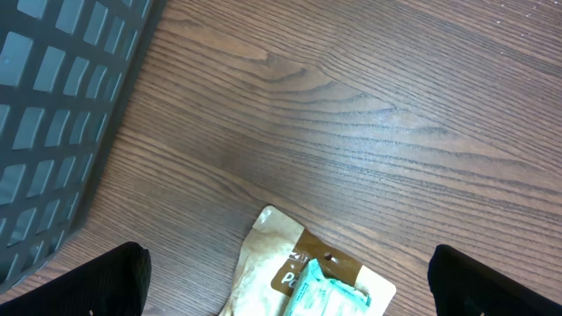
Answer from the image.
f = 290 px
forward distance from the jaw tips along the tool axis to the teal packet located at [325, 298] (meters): 0.099
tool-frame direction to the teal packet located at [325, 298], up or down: down
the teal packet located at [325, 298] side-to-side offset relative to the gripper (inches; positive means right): +1.5
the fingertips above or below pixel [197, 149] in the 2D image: below
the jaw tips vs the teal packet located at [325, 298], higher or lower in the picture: higher
